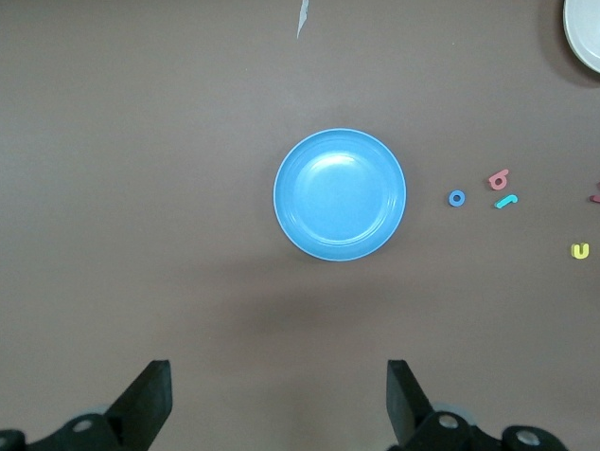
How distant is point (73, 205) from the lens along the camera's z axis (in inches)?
22.72

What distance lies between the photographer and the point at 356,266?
0.587 meters

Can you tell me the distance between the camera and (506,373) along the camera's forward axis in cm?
61.0

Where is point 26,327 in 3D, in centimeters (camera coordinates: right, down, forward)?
(-45.7, 17.0, 60.8)

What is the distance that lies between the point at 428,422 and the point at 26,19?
710 millimetres

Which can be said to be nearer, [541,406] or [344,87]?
[344,87]

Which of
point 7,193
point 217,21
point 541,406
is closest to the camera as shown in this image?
point 217,21

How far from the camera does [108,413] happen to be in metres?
0.116

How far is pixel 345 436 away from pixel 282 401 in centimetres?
12.9

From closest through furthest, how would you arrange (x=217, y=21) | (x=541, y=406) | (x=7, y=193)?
(x=217, y=21)
(x=7, y=193)
(x=541, y=406)

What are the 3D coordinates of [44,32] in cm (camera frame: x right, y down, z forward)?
(-37.5, -28.2, 54.0)

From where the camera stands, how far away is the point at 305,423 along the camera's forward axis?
0.628 m

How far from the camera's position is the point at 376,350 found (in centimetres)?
60.6

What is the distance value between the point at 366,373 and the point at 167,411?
20.60 inches

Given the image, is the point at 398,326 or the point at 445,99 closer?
the point at 445,99

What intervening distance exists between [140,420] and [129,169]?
0.516m

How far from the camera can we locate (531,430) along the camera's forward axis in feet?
0.312

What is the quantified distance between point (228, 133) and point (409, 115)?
0.275 m

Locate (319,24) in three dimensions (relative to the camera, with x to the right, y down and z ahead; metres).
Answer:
(0.028, -0.293, 0.533)

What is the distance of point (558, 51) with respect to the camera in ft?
1.756

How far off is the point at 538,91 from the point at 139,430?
648 millimetres

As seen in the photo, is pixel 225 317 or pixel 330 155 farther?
pixel 225 317

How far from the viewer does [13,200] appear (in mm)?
577
